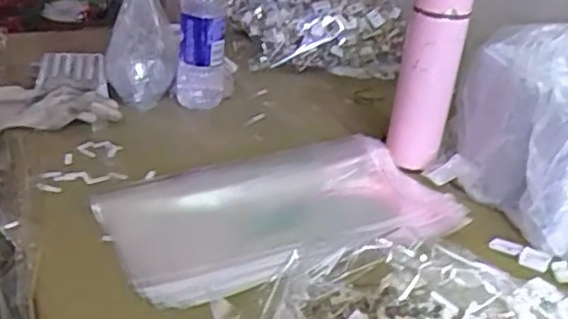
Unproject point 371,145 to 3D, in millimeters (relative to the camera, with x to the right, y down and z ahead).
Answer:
(102, -17, 823)

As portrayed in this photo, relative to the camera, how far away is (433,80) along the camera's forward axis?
79.7 centimetres

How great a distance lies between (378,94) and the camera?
103.9cm

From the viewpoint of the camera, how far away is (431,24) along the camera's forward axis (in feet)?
2.51

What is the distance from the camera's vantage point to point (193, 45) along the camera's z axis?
90.4 centimetres

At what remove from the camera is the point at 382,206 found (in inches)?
28.19

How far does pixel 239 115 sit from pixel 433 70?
10.67 inches

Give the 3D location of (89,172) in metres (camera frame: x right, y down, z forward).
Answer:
(-0.216, 0.015, 0.753)

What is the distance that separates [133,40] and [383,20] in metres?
0.40

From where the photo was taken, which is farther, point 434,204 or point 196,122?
point 196,122

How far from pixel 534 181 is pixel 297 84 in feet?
1.51

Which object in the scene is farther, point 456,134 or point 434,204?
point 456,134

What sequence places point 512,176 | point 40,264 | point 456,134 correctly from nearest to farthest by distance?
point 40,264, point 512,176, point 456,134

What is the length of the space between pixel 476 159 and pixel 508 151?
0.143 feet

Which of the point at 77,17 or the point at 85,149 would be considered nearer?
the point at 85,149

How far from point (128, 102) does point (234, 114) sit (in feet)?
0.47

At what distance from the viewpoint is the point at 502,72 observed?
0.76 meters

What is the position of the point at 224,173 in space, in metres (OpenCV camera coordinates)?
(-0.064, 0.015, 0.743)

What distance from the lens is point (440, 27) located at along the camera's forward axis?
0.77 m

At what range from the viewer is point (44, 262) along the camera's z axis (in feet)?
2.05

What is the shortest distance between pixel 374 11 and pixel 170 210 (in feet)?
1.78

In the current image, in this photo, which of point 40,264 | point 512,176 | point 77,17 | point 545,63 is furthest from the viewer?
point 77,17

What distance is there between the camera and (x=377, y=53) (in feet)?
3.61
